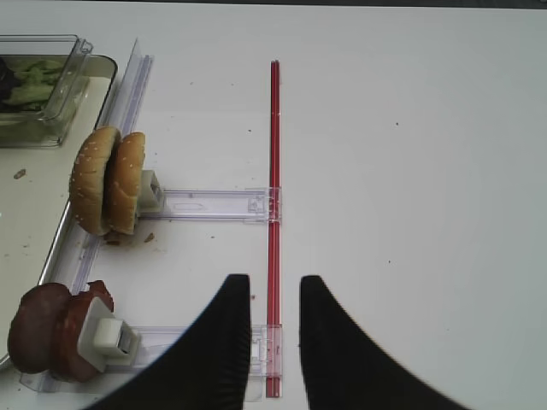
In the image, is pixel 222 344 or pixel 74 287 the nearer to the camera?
pixel 222 344

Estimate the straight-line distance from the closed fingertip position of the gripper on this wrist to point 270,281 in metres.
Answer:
0.213

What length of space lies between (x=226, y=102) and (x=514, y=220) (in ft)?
0.987

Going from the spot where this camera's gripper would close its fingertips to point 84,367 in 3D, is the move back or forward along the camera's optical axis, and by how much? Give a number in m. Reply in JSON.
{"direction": "forward", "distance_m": 0.136}

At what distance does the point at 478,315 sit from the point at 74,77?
16.83 inches

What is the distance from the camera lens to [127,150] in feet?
1.018

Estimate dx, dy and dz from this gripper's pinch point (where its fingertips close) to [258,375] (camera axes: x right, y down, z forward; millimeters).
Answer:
(-12, 102, 169)

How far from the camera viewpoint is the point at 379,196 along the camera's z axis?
1.245ft

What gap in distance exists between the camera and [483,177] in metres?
0.392

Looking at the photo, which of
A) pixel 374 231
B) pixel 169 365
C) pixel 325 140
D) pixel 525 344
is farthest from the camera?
pixel 325 140

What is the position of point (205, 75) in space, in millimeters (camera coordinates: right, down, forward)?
(-81, -134, 480)

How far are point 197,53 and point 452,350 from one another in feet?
1.346

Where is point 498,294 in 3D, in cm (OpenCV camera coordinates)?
(17.2, 7.9, 32.4)

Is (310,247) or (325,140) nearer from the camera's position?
(310,247)

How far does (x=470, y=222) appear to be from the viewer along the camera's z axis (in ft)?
1.190

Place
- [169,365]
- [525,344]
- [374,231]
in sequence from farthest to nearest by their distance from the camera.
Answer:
[374,231]
[525,344]
[169,365]

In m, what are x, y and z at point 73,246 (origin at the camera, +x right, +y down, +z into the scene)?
(-0.169, 0.045, 0.351)

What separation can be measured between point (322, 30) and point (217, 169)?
0.253 meters

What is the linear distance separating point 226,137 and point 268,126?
46 millimetres

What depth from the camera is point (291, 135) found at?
0.425m

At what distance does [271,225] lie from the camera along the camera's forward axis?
361 mm

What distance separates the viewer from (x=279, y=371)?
29.2 centimetres

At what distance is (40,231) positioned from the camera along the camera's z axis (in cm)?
35.7

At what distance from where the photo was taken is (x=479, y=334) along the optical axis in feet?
1.006

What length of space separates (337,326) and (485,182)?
353mm

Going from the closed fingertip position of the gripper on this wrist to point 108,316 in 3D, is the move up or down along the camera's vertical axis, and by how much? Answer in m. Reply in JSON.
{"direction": "down", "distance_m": 0.057}

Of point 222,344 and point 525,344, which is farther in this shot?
point 525,344
